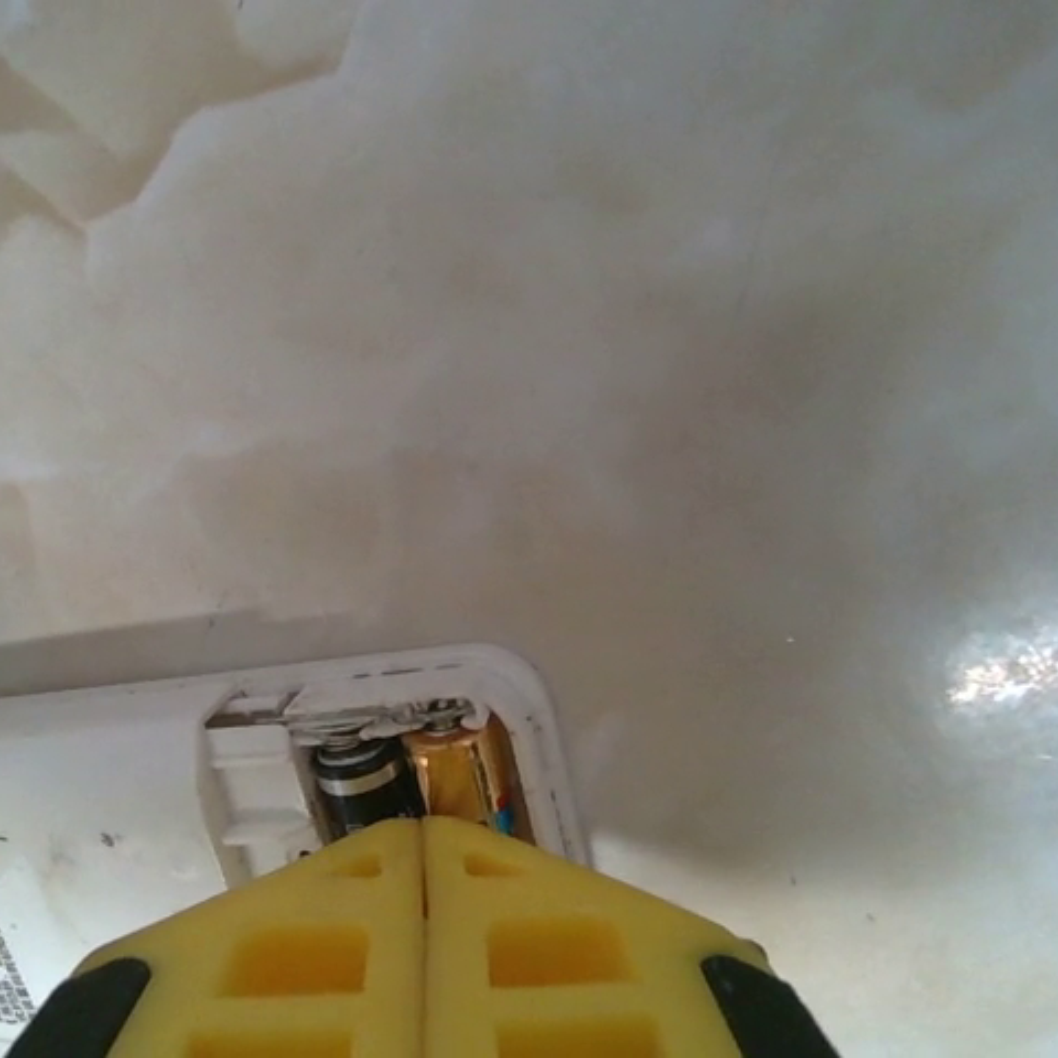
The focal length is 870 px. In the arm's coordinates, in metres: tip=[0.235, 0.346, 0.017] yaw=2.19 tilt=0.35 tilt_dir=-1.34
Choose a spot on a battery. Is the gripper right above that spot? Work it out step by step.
Battery: pixel (364, 781)
Where the gripper would land: (453, 803)
Gap right in the picture ≈ -0.006 m
Gap up in the picture ≈ 0.010 m
Picture right, in the arm's axes = (cos(yaw), sin(yaw)) = (cos(2.19), sin(2.19)) = (-0.580, 0.814)
Picture up, in the arm's axes = (-sin(yaw), cos(yaw)) = (-0.814, -0.580)
Move = gap right × picture right + gap up × picture up = -0.006 × (-0.580, 0.814) + 0.010 × (-0.814, -0.580) = (-0.005, -0.011) m
New position = tip + move = (0.235, 0.346) + (-0.005, -0.011) = (0.230, 0.335) m
Distance to move = √((-0.005)² + (-0.011)²) = 0.012 m
Lined up (within 0.02 m)? 0.012 < 0.02, so yes
